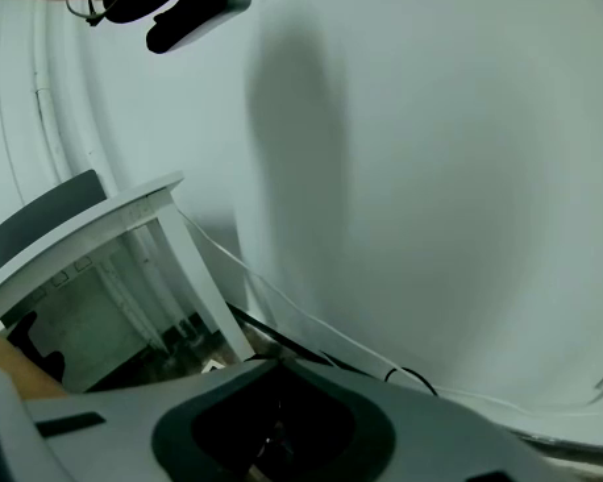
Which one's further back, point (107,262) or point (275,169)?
point (107,262)

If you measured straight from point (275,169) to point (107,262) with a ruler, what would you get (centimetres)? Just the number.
85.8

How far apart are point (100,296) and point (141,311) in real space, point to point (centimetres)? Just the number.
21.2

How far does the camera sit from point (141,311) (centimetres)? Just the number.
75.8

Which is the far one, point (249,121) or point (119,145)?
point (119,145)

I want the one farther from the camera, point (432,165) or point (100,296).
point (100,296)

